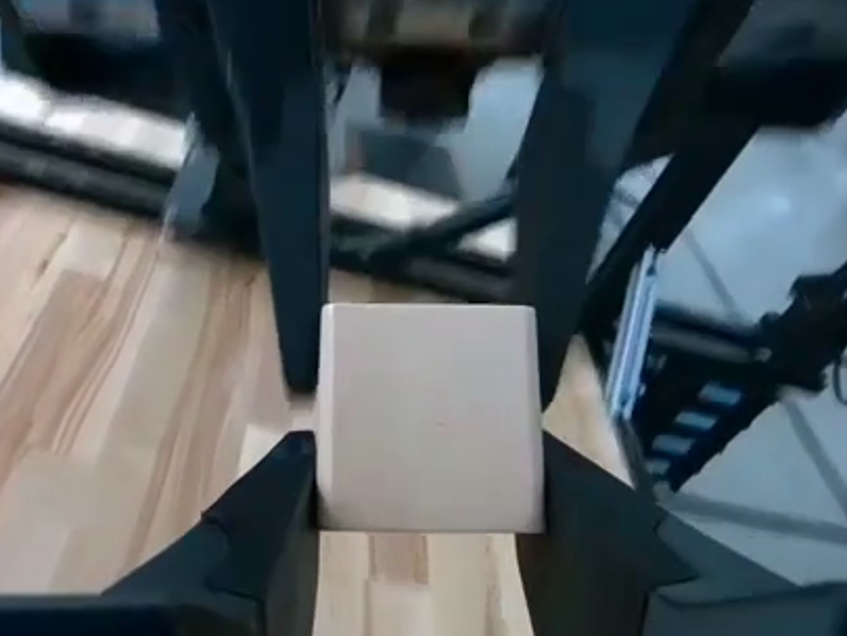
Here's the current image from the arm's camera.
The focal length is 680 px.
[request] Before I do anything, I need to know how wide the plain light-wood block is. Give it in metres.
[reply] approx. 0.030 metres
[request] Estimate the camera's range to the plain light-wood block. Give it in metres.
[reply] approx. 0.091 metres
